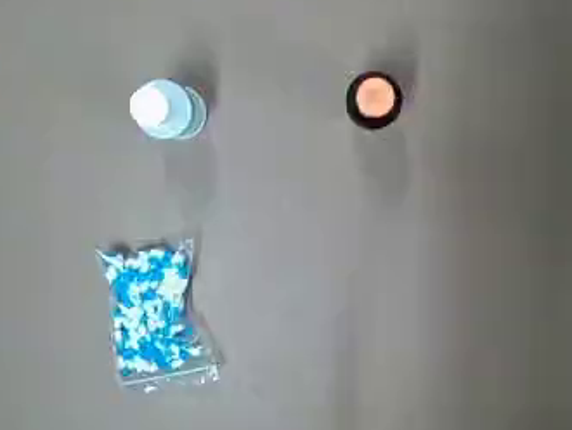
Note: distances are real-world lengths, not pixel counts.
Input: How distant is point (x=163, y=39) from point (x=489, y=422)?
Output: 46.1cm
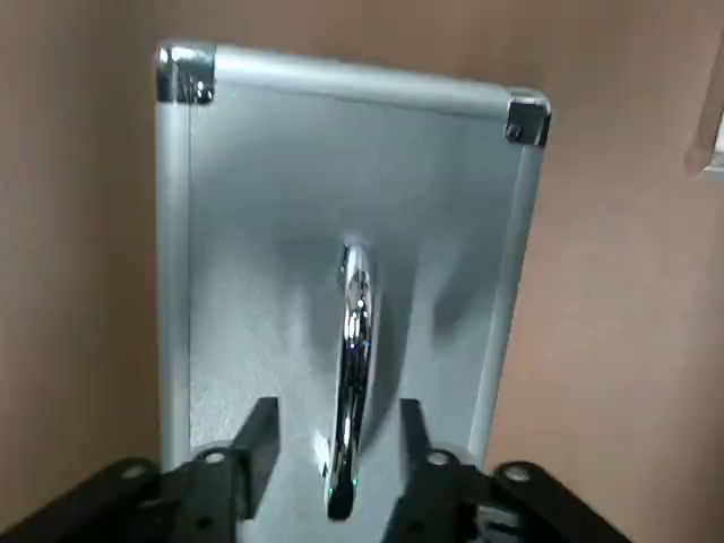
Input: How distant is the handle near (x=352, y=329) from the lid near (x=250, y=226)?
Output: 5.5cm
